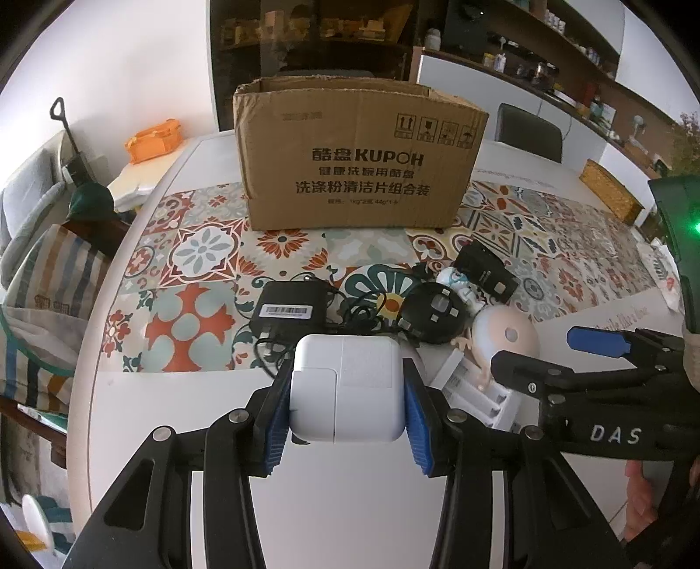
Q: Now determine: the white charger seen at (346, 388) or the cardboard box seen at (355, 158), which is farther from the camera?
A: The cardboard box
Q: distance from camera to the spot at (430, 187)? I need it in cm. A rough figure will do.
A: 25 centimeters
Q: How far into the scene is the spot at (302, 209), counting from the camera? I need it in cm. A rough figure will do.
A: 26 centimeters
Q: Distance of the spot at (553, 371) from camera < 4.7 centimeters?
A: No
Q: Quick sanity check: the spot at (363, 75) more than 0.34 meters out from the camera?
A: Yes
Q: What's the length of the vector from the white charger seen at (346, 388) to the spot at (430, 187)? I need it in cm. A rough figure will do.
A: 23 centimeters
